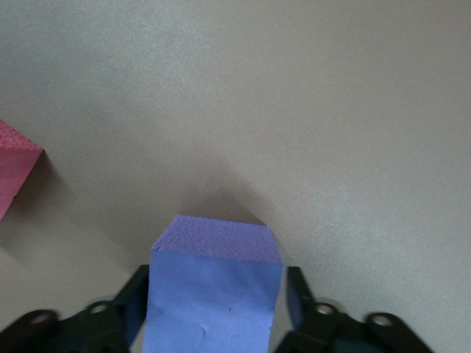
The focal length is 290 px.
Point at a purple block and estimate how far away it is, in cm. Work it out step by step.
Location: (216, 270)
Edge pixels: (149, 283), (277, 294)
Span in the image = sqrt((277 - 149)^2 + (294 - 283)^2) = 128 px
True span: about 5.9 cm
Depth = focal length * true span / span in the image = 290 * 5.9 / 128 = 13.4 cm
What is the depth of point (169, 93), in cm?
17.8
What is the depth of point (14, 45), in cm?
17.3
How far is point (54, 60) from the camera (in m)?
0.175
